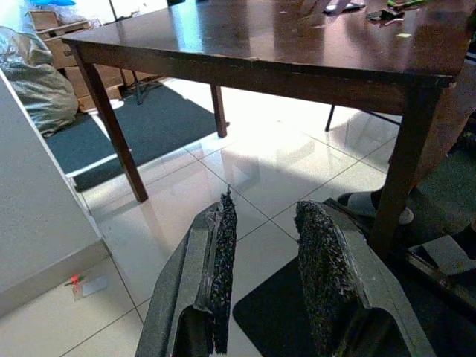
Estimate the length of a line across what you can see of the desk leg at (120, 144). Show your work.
Actual size ≈ 55.2 cm
Edges: (85, 62), (144, 200)
Size in pixels = √((144 − 85)² + (200 − 62)²) = 150 px
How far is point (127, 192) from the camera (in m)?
1.29
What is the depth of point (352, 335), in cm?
7.2
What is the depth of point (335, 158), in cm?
129.9
